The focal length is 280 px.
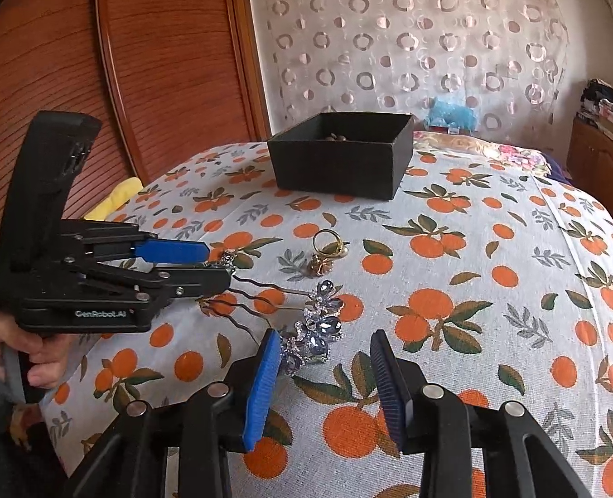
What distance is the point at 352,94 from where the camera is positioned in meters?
1.90

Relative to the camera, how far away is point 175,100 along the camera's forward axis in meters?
0.91

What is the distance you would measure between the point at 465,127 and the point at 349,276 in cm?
194.4

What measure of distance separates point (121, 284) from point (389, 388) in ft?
0.45

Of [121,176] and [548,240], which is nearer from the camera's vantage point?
[548,240]

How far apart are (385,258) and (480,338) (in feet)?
0.28

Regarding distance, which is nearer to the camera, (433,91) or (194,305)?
(194,305)

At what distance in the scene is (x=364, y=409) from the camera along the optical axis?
0.372 feet

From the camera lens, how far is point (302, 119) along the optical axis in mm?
2206

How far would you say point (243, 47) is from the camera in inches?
44.40

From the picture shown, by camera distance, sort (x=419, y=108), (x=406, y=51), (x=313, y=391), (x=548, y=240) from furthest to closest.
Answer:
1. (x=419, y=108)
2. (x=406, y=51)
3. (x=548, y=240)
4. (x=313, y=391)

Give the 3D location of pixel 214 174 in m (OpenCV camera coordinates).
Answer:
(-0.137, -0.111, 0.387)

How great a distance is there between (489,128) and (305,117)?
1.47 metres

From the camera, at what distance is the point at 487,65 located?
4.277 ft

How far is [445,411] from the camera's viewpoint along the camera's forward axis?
59 mm

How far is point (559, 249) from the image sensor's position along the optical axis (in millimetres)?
164

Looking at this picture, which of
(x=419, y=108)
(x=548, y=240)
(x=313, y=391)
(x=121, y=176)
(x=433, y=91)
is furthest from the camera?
(x=419, y=108)

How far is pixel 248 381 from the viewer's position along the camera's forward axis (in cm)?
8.1

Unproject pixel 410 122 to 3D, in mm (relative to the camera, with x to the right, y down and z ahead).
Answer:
(111, -141, 270)

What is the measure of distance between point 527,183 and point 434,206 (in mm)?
154

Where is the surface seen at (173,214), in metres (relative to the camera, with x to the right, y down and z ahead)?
(-0.162, -0.044, 0.311)

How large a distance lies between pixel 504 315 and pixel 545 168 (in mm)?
1277

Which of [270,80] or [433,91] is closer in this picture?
[433,91]
